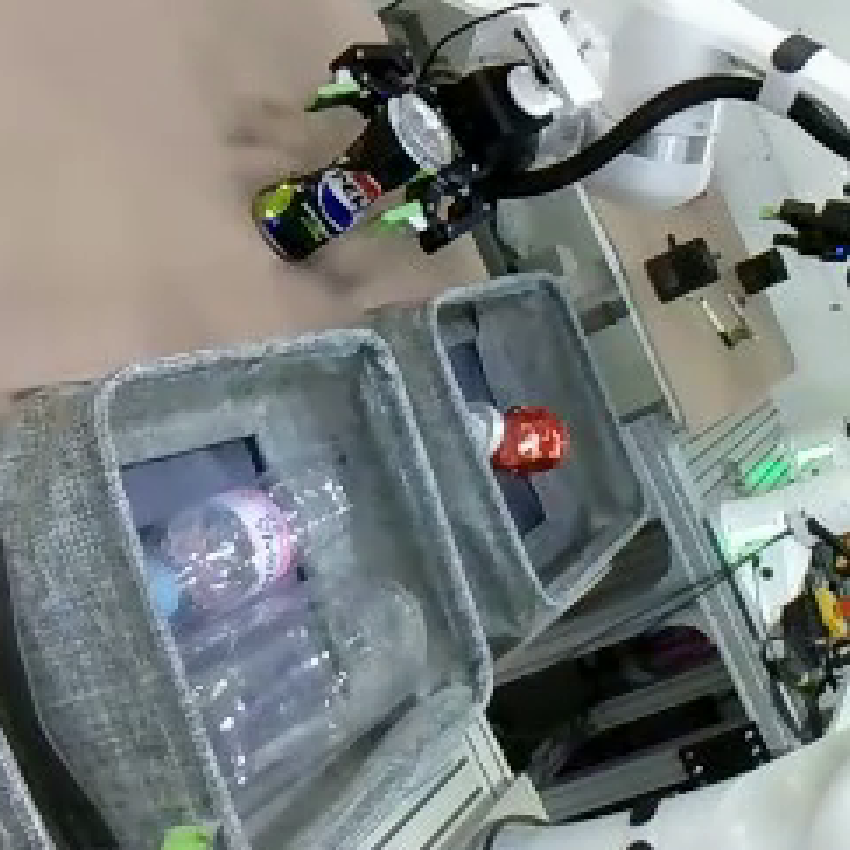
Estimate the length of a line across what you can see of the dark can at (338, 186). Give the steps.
True size ≈ 13.9 cm
Edge pixels: (264, 236), (439, 120)
Size in the image = √((439 − 264)² + (236 − 120)²) = 210 px
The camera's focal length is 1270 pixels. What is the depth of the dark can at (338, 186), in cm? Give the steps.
Depth = focal length × true size ÷ size in the image = 1270 × 13.9 ÷ 210 = 84.1 cm
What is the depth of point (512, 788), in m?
1.13
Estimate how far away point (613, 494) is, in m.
1.06
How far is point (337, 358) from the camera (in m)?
0.68
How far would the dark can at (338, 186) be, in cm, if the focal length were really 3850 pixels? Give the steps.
Depth = focal length × true size ÷ size in the image = 3850 × 13.9 ÷ 210 = 254.8 cm
